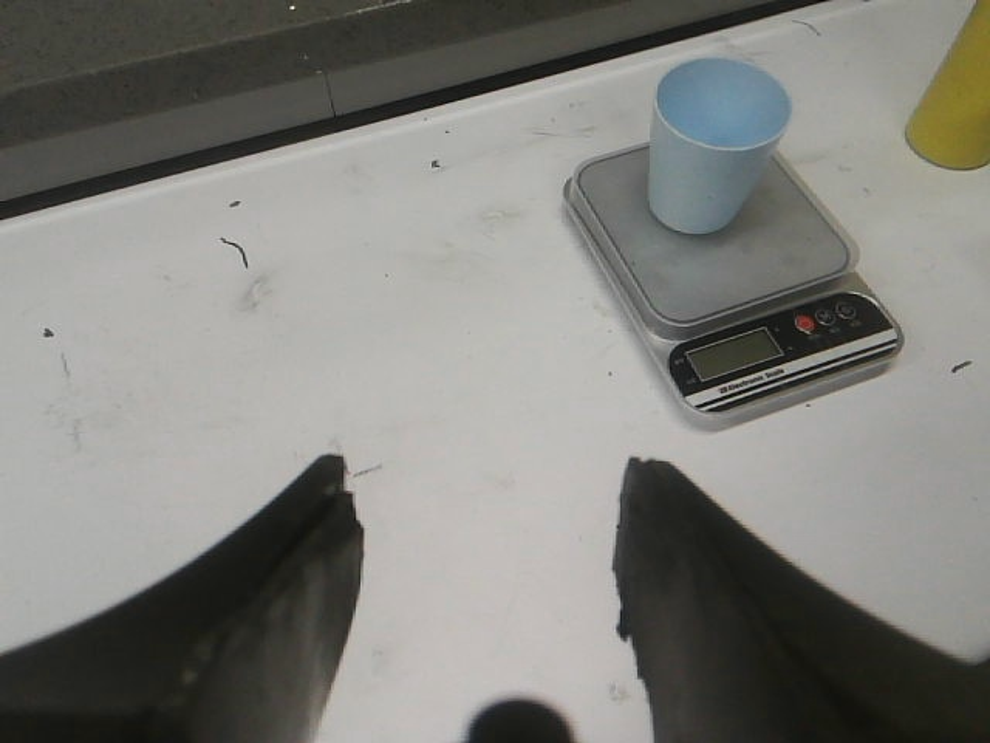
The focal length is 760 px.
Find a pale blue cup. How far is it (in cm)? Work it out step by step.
Location: (720, 109)
Edges: (652, 117), (762, 171)
Size in the image = √((762 - 652)² + (171 - 117)²) = 123 px
Actual size ≈ 6.9 cm
Depth = focal length · actual size / size in the image = 760 · 6.9 / 123 = 42.6 cm
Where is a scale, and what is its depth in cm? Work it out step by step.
Location: (754, 316)
Edges: (634, 324), (827, 212)
Size in the image = √((827 - 634)² + (324 - 212)²) = 223 px
Actual size ≈ 14.7 cm
Depth = focal length · actual size / size in the image = 760 · 14.7 / 223 = 50.1 cm
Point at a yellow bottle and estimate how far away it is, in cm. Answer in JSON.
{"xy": [950, 119], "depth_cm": 53.5}
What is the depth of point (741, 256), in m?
0.467
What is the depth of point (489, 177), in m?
0.560
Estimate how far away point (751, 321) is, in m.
0.460
